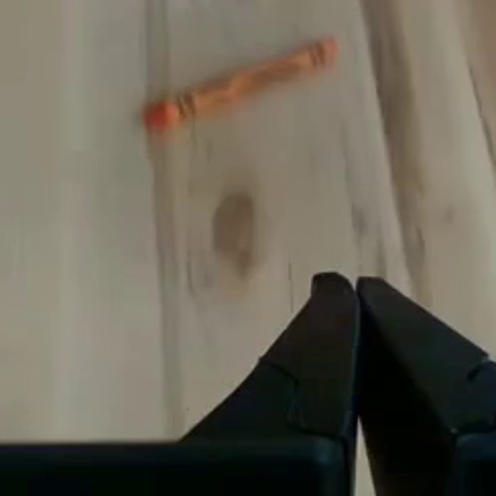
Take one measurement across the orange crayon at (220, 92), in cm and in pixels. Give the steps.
Physical size ~ 9.1 cm
Opposite edges: (144, 121), (339, 49)
Apparent size = sqrt((339 - 144)**2 + (121 - 49)**2) = 208 px
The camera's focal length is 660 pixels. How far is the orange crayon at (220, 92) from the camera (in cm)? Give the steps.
Depth = focal length * physical size / apparent size = 660 * 9.1 / 208 = 28.9 cm
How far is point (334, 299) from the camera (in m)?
0.093
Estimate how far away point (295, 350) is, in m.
0.076
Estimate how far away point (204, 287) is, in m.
0.247
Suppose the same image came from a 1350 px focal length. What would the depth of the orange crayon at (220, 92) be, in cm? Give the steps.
Depth = focal length * physical size / apparent size = 1350 * 9.1 / 208 = 59.1 cm
